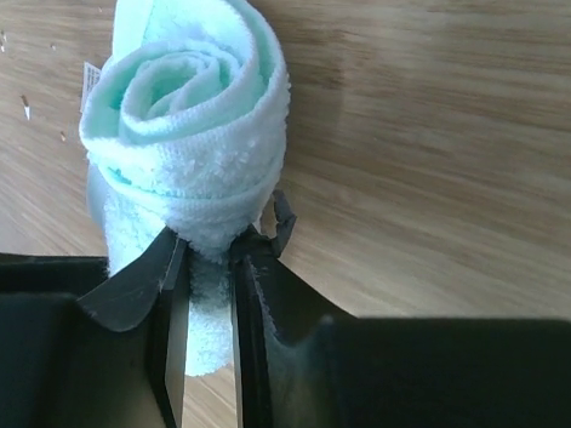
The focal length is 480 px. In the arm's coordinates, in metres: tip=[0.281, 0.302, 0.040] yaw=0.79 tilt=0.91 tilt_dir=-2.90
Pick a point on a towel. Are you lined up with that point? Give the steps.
Towel: at (216, 110)
Going straight down, the gripper lands at: (264, 205)
Gap right in the image ~ 0.013 m (measured parallel to the ground, though from here the point appears left of the landing spot)
Gap up in the image ~ 0.045 m
Image right, in the arm's axes = (cos(yaw), sin(yaw)) = (cos(0.79), sin(0.79)) = (0.704, 0.710)
Image up, in the arm's axes = (-sin(yaw), cos(yaw)) = (-0.710, 0.704)
Move = gap right * image right + gap up * image up = 0.013 * (0.704, 0.710) + 0.045 * (-0.710, 0.704) = (-0.023, 0.041) m
Goal = tip + move = (0.281, 0.302) + (-0.023, 0.041) = (0.258, 0.343) m
Length of the move = sqrt((-0.023)**2 + 0.041**2) = 0.047 m
Lined up (within 0.02 m)? 0.047 >= 0.02, so no
